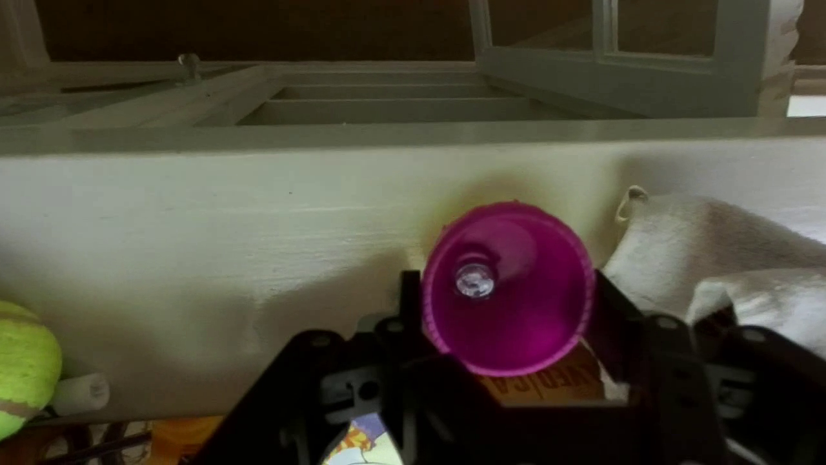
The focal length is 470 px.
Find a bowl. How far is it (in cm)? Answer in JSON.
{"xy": [536, 310], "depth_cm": 16.6}
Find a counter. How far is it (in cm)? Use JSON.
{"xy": [193, 220], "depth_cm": 21.9}
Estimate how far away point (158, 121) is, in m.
0.439
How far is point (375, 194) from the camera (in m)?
0.226
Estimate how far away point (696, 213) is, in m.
0.223
